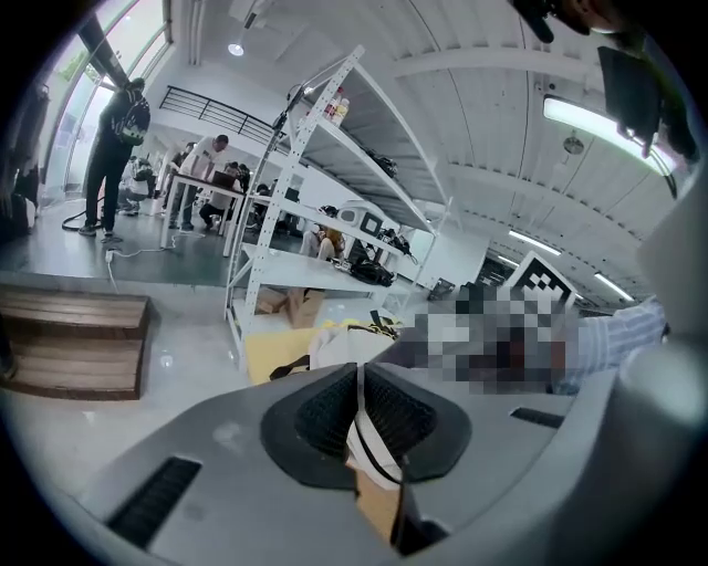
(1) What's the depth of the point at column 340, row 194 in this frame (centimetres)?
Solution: 443.3 centimetres.
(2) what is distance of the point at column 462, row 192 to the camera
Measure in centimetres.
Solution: 313.1 centimetres.
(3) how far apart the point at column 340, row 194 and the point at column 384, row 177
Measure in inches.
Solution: 156.6 inches.
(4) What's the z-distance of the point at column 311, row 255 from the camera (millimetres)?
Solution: 2645 millimetres.
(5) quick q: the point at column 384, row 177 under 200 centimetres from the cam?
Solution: Yes.
